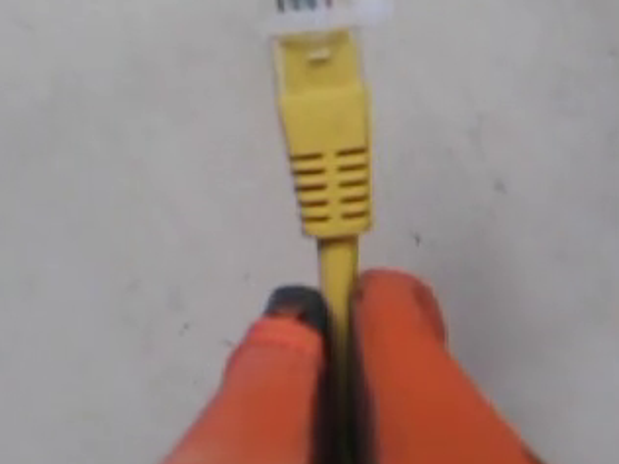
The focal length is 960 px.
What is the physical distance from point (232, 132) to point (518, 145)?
0.055 meters

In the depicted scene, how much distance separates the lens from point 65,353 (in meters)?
0.191

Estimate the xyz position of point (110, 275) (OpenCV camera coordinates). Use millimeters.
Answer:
(-38, 8, 189)

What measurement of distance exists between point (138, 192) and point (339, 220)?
0.083m

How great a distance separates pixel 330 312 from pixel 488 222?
8.3cm

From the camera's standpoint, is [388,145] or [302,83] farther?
[388,145]

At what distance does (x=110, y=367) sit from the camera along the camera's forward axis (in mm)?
191

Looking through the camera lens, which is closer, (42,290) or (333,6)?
(333,6)

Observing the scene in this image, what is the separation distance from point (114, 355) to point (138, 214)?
0.027m

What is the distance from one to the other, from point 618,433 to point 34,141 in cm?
12.4

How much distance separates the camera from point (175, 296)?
18.9 cm

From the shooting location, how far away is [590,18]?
0.179m

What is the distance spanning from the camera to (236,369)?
0.318 feet

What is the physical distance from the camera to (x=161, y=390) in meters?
0.191

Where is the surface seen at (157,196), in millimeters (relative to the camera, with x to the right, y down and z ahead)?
(-29, -7, 187)

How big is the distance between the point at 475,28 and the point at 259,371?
0.106 meters

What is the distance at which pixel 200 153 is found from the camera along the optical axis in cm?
18.6

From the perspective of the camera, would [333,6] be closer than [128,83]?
Yes

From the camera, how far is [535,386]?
0.187 meters

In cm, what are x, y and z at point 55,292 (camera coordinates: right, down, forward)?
(-4.9, 1.1, 19.0)

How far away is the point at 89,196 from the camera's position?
0.617ft
